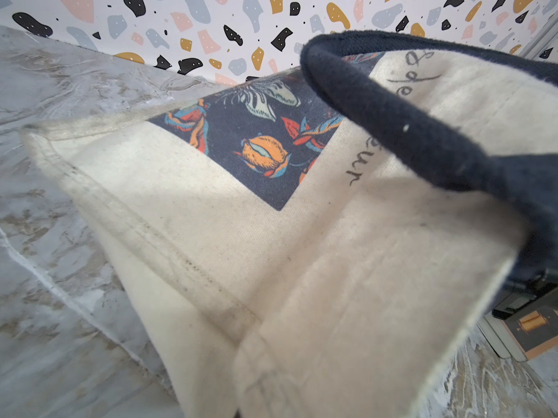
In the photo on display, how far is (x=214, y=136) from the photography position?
0.14m

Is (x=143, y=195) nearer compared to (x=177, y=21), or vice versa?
(x=143, y=195)

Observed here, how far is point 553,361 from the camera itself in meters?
0.33

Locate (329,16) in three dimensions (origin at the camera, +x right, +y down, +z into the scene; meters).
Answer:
(0.102, -0.362, 0.488)

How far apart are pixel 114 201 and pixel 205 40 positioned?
0.47 m

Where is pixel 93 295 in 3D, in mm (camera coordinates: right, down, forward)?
(-156, 68, 197)

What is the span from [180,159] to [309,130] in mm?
76

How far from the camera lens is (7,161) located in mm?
243

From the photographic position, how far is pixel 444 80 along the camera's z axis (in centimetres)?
11.9

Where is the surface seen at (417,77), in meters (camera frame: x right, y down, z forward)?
(0.075, -0.066, 0.129)

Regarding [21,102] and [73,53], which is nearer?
[21,102]

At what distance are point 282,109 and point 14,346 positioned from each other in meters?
0.24

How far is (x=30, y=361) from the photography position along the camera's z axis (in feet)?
0.53

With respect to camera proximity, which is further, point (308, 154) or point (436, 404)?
point (436, 404)

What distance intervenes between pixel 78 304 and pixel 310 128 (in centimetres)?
22.1

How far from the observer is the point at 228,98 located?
151mm

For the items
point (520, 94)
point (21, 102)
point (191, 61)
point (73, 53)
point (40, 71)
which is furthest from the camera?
point (191, 61)

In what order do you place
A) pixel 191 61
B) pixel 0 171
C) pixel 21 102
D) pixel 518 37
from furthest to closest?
pixel 518 37 > pixel 191 61 > pixel 21 102 > pixel 0 171

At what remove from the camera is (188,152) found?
13.2cm

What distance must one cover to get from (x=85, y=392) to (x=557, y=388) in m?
0.53

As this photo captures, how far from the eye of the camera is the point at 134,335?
18.9 centimetres

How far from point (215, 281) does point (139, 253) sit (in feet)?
0.12

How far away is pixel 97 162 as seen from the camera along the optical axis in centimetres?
12.3
